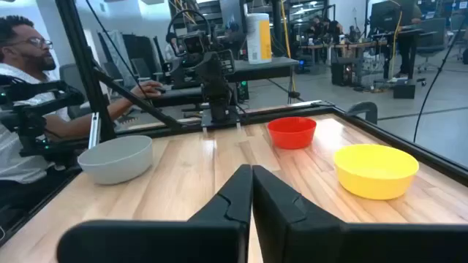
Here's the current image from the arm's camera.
(1) Measure how far the yellow bowl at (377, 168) is from the gripper's fingertips. (Unit: inches) A rough figure will do. Tell me briefly.
Solution: approx 16 inches
